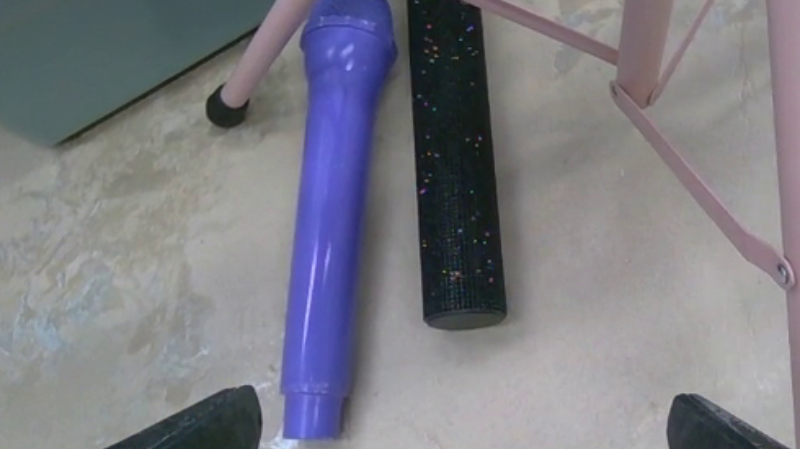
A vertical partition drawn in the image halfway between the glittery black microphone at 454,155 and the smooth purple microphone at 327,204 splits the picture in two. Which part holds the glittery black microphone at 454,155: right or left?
right
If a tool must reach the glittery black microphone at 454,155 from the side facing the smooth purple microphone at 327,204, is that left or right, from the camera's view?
left
